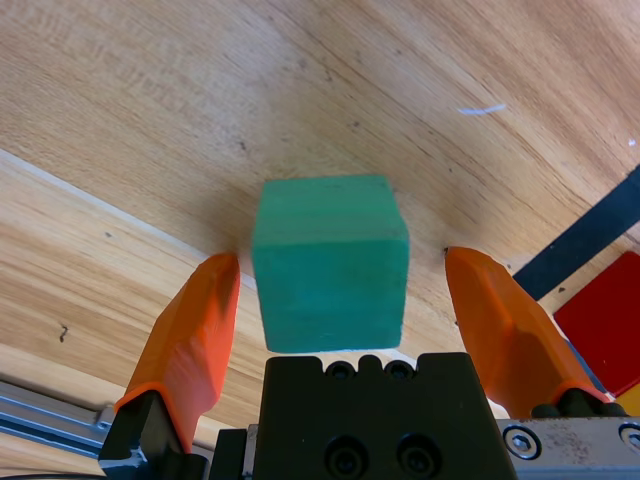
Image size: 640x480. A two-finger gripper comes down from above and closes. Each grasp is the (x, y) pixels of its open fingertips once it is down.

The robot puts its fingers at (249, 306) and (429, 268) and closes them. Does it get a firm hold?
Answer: Yes

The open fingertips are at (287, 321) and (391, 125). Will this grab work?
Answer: Yes

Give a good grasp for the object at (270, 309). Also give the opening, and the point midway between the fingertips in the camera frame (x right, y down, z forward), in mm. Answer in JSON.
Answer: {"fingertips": [[236, 249], [421, 236]], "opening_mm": 62, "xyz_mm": [3, 0, 132]}

